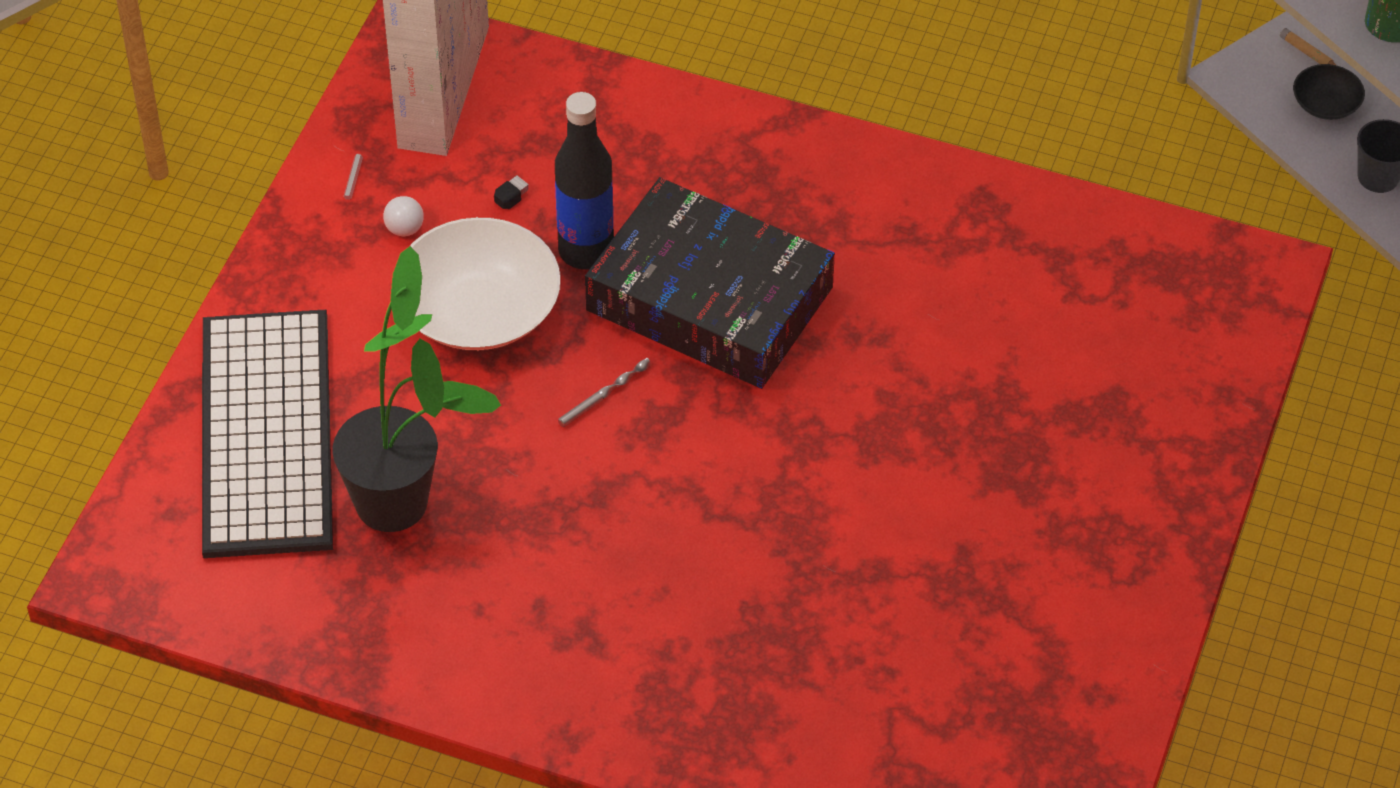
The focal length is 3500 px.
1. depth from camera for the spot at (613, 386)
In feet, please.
11.9 feet
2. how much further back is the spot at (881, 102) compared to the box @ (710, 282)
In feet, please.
4.7 feet
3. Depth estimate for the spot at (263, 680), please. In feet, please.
11.2 feet
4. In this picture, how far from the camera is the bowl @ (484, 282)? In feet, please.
12.2 feet
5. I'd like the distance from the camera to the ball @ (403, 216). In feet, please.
12.2 feet
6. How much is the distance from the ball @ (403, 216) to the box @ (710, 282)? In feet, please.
1.1 feet
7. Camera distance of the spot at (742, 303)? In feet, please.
11.9 feet
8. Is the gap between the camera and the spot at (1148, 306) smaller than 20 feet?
Yes
